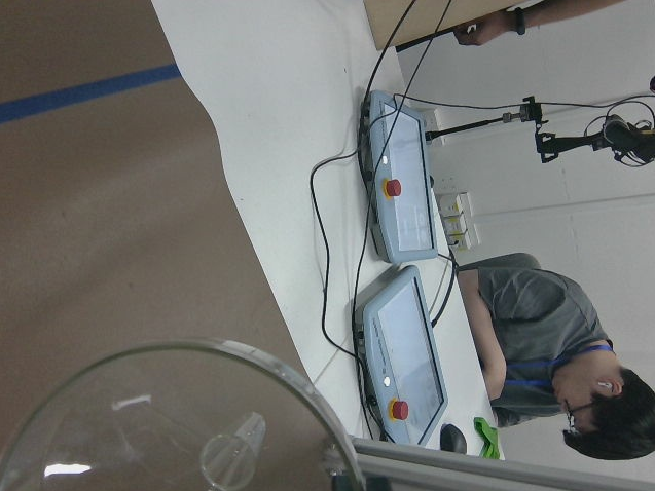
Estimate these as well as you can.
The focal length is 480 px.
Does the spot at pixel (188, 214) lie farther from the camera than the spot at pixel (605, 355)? no
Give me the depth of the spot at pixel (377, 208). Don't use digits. seventy-eight centimetres
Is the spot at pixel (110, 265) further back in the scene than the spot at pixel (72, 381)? yes
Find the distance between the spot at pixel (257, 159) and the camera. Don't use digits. fifty-nine centimetres
